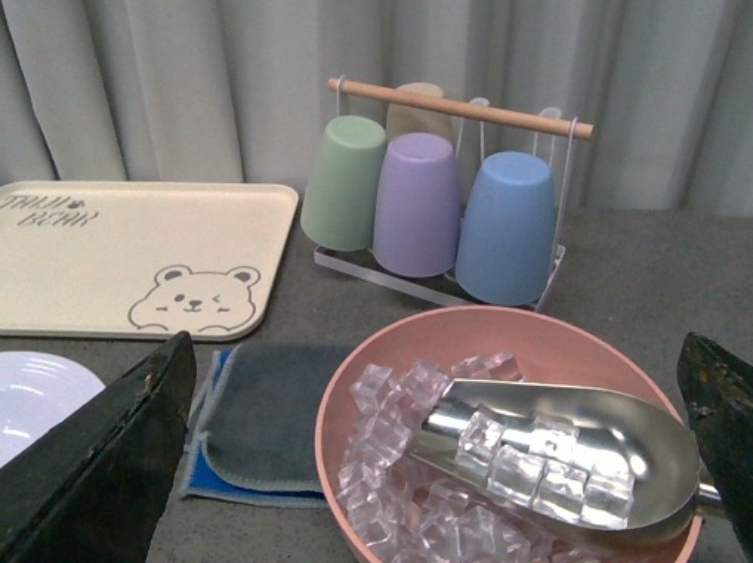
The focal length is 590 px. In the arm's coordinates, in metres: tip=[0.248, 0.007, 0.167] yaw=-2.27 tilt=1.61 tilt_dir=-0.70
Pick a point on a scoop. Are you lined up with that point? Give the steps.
Scoop: pixel (623, 429)
Where the gripper would land, going straight down: below the picture
Offset right in the picture ≈ 0.117 m
Offset up in the picture ≈ 0.144 m
Picture right, in the arm's axes = (cos(yaw), sin(yaw)) = (cos(-2.27), sin(-2.27)) = (-0.644, -0.765)
Picture up, in the arm's axes = (-sin(yaw), cos(yaw)) = (0.765, -0.644)
Move = offset right · picture right + offset up · picture up = 0.117 · (-0.644, -0.765) + 0.144 · (0.765, -0.644) = (0.035, -0.182) m
Target = tip + move = (0.248, 0.007) + (0.035, -0.182) = (0.283, -0.175) m
Length of the move = √(0.035² + (-0.182)²) = 0.185 m
Lined up (within 0.02 m)? 0.185 ≥ 0.02, so no
